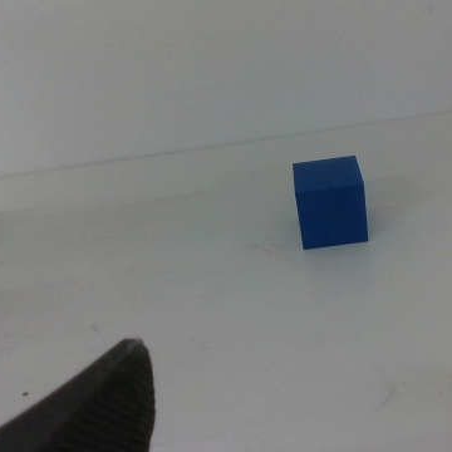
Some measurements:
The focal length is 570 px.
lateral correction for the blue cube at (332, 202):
Right.
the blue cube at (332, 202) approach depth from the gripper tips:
29.4 centimetres.
